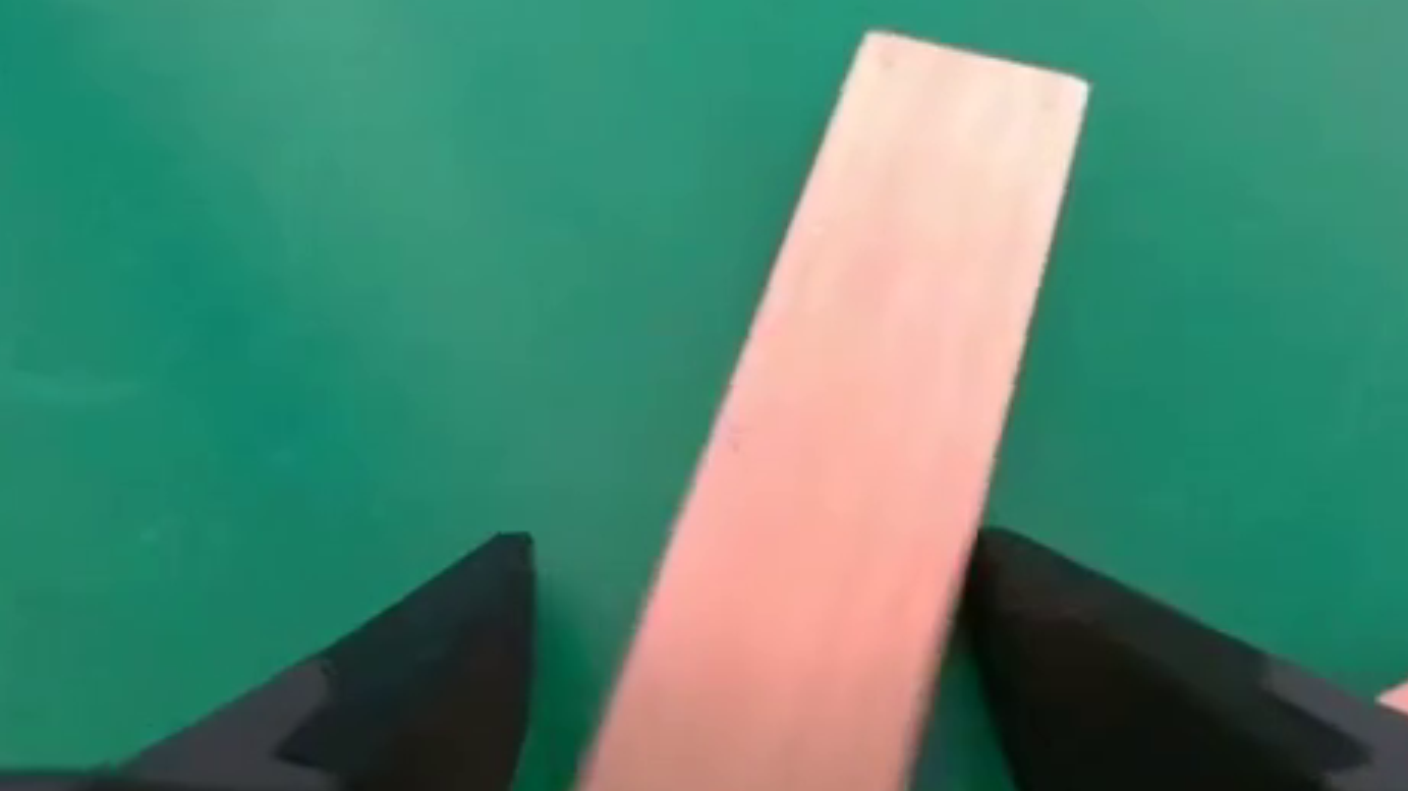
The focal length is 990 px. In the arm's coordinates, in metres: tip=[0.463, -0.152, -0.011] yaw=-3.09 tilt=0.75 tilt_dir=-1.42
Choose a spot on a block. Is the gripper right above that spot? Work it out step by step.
Block: at (847, 493)
Spot straight below the gripper: (747, 570)
Error right in the image ≈ 0.009 m
Error up in the image ≈ 0.002 m
Image right, in the arm's axes = (cos(yaw), sin(yaw)) = (cos(-3.09), sin(-3.09)) = (-0.999, -0.052)
Image up, in the arm's axes = (-sin(yaw), cos(yaw)) = (0.052, -0.999)
Move = error right × image right + error up × image up = 0.009 × (-0.999, -0.052) + 0.002 × (0.052, -0.999) = (-0.009, -0.002) m
New position = tip + move = (0.463, -0.152) + (-0.009, -0.002) = (0.454, -0.154) m
Length of the move = √((-0.009)² + (-0.002)²) = 0.009 m
Lined up (within 0.02 m)? 0.009 < 0.02, so yes
